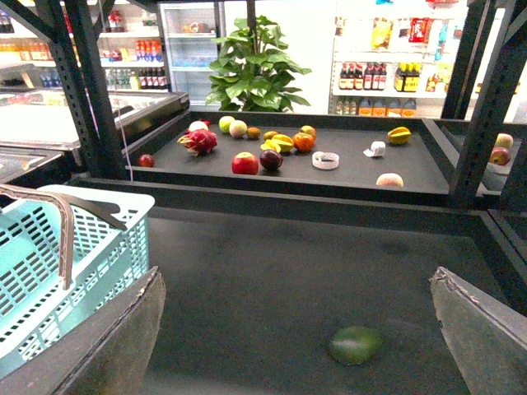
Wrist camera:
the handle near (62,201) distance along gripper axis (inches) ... 12
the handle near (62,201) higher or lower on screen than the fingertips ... higher
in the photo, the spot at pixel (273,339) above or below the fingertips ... below
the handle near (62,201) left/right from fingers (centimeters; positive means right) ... -27
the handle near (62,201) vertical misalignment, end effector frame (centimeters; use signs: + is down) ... 14
